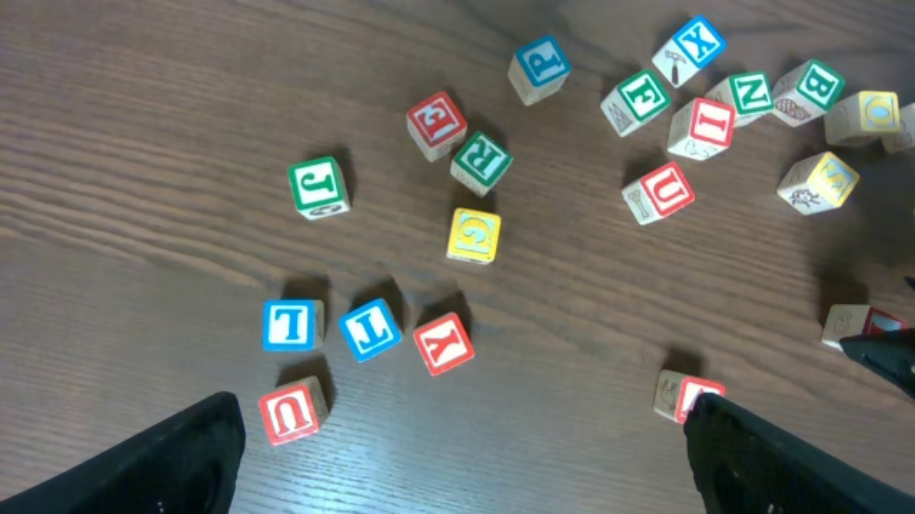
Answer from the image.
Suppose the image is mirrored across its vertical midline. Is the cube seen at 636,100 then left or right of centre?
Left
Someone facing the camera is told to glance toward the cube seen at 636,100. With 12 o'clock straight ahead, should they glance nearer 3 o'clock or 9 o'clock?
9 o'clock
